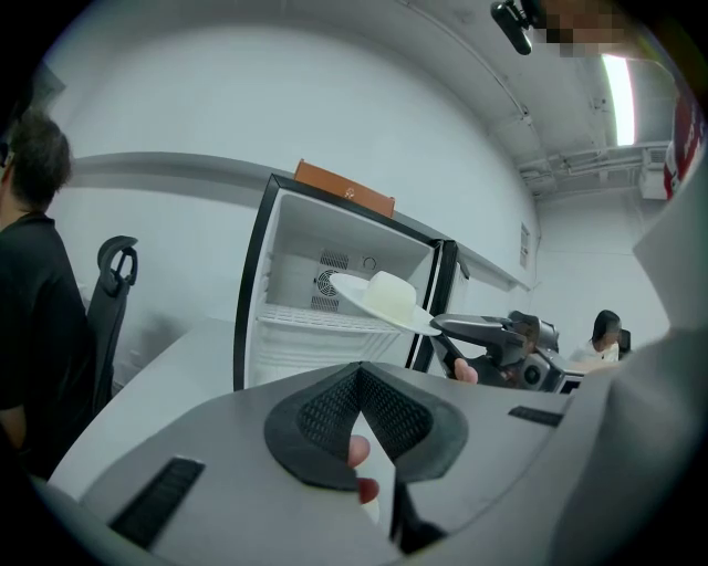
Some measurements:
how much further is the spot at [292, 296] than the spot at [447, 268] from the cam My estimate is 102 millimeters.
how much further is the spot at [461, 333] than the spot at [250, 394] from the cam My estimate is 92 millimeters.
how much further is the spot at [482, 281] than the spot at [263, 260] from the cam My estimate is 1170 millimeters.
Tell me how far into the scene the spot at [447, 219] sits, measured from the camera. Its depth is about 985 millimeters.
